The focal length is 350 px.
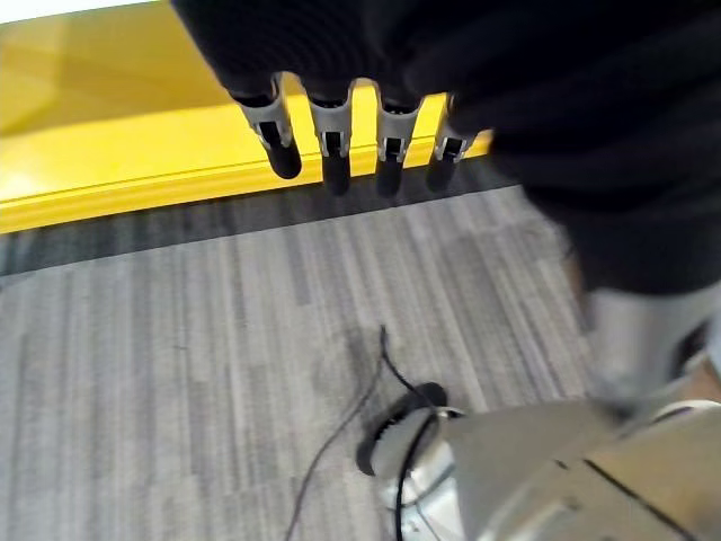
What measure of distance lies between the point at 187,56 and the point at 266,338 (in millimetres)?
527

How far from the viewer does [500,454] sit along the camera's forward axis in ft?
0.712

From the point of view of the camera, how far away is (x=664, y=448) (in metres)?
0.138

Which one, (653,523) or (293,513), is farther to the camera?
(293,513)

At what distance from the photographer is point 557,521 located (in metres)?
0.151

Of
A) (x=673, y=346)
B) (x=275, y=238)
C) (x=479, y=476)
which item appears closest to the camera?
(x=673, y=346)

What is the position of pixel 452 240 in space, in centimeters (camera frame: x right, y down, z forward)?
(17.6, -10.4, 73.1)

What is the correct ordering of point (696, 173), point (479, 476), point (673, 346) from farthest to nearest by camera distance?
1. point (479, 476)
2. point (673, 346)
3. point (696, 173)

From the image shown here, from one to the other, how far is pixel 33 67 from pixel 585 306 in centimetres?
95.0

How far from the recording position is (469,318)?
666mm

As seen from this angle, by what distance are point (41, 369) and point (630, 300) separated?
85.0 cm

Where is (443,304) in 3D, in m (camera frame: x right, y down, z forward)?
(0.146, 0.028, 0.677)

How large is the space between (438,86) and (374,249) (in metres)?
0.660

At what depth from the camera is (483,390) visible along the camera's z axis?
0.616 meters

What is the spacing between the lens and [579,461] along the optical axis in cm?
16.5

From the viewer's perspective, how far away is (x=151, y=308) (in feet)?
2.203

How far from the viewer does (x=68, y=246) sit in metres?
0.718

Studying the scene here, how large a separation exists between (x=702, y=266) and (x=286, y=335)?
2.028ft

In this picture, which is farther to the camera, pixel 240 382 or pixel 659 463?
pixel 240 382

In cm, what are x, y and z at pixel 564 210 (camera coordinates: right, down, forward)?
(4.7, -1.9, 8.4)

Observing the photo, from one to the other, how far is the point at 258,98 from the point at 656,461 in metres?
0.188

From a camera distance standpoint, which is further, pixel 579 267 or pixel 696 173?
pixel 579 267

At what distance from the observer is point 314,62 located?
0.231 ft
